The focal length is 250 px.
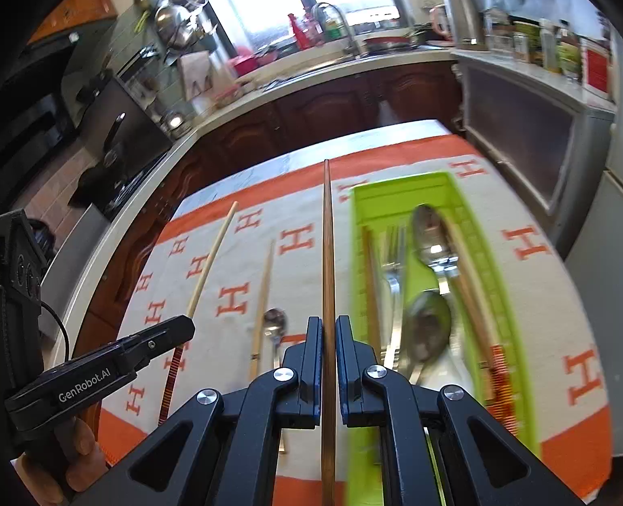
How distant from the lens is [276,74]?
1.151m

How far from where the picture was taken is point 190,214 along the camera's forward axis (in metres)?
0.520

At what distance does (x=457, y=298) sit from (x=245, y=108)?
97.3 cm

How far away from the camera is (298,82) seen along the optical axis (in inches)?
29.89

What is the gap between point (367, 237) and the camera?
266mm

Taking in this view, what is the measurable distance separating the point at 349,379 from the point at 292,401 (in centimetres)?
2.1

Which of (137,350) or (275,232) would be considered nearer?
(137,350)

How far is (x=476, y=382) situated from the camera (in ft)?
0.453

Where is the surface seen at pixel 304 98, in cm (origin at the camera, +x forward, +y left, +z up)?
(81.2, 3.4, 58.6)

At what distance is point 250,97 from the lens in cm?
89.5

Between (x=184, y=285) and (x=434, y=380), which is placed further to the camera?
(x=184, y=285)

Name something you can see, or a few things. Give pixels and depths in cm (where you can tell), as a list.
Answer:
- green tray (499,300): 14.2 cm
- dark brown chopstick (328,246)
- metal spoon (275,323): 23.8 cm
- grey appliance (530,137)
- light wooden chopstick (264,294): 28.0 cm
- sink (345,58)

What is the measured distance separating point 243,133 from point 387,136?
0.699 m

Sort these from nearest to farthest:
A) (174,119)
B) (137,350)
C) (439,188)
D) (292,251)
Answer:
(137,350), (439,188), (292,251), (174,119)

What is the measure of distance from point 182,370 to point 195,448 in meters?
0.261

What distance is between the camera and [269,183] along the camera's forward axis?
0.454m

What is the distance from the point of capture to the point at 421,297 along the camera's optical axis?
16.4 cm

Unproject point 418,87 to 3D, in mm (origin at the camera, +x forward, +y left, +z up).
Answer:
(734, -398, 649)
